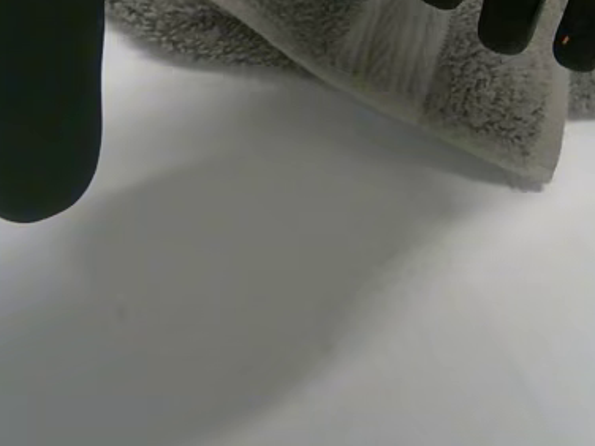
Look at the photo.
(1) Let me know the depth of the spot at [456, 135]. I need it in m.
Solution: 0.344 m
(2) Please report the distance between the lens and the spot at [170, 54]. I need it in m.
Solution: 0.323 m
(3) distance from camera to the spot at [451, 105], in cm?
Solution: 34.7 cm
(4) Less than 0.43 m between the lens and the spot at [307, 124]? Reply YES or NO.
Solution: YES
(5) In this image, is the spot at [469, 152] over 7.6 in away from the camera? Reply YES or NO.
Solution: YES
